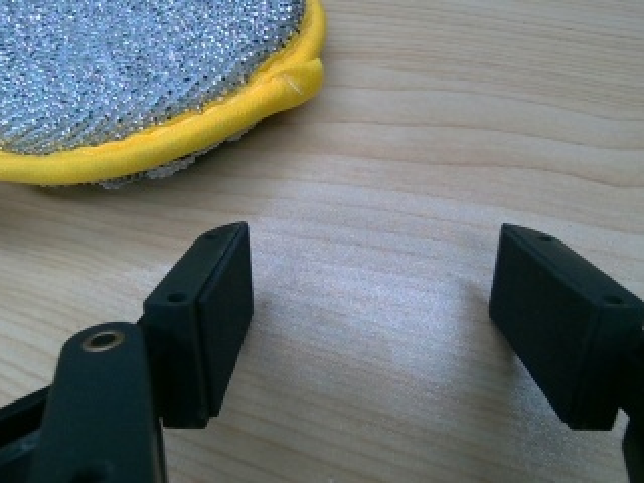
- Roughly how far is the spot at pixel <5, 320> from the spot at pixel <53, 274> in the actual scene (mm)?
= 15
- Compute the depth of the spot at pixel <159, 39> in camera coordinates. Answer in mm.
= 117
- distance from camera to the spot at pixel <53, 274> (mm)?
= 119
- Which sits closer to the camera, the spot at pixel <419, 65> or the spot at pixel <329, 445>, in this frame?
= spot at pixel <329, 445>
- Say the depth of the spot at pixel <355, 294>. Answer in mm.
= 114
